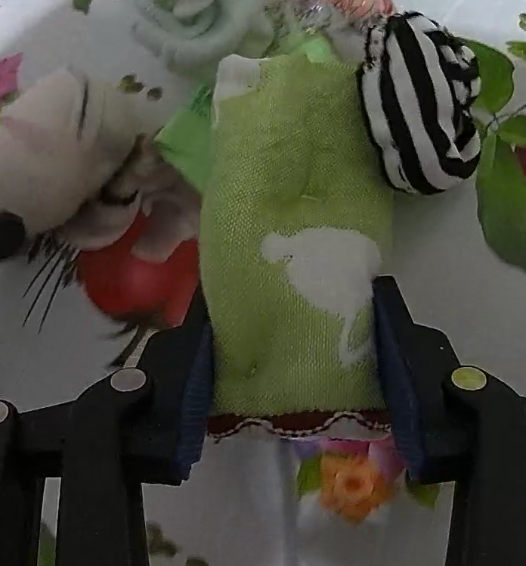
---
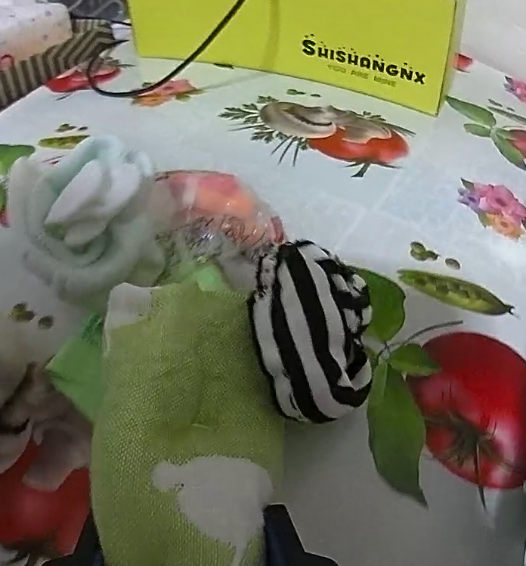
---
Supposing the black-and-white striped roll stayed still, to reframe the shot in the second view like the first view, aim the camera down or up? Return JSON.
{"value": "down"}

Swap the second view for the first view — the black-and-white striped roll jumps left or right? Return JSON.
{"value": "right"}

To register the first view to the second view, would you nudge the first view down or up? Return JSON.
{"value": "down"}

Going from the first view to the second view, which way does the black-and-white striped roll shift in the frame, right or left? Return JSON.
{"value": "left"}

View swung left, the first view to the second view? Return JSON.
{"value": "no"}

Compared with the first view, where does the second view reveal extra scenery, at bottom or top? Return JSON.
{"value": "top"}

